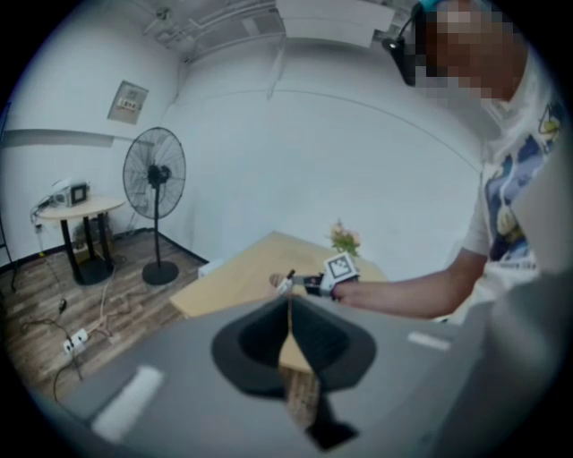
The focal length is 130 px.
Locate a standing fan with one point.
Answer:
(153, 201)

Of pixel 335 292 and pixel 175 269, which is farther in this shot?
pixel 175 269

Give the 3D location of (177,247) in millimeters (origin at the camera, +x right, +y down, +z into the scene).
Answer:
(-1599, 284, 1651)

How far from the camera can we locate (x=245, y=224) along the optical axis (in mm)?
1344

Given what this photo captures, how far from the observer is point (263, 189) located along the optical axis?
1.240m

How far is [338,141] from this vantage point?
1.014 metres

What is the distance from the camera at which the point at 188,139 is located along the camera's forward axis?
134.4cm

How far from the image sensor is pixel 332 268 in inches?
13.11

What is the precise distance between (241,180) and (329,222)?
947mm

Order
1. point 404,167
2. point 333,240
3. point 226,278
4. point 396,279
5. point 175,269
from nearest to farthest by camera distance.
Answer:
point 226,278
point 333,240
point 404,167
point 396,279
point 175,269

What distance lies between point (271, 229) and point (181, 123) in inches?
79.50

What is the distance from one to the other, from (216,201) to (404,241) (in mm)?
1951

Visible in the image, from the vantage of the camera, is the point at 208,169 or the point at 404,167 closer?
the point at 404,167

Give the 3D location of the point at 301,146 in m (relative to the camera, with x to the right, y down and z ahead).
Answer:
(0.126, -0.730, 1.093)

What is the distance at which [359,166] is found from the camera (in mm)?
1014

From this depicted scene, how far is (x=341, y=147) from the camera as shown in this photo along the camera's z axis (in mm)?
1017

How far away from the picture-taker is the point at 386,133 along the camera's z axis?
2.944 feet

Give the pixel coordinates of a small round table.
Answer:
[76, 214]

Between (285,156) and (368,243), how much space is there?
1.086m
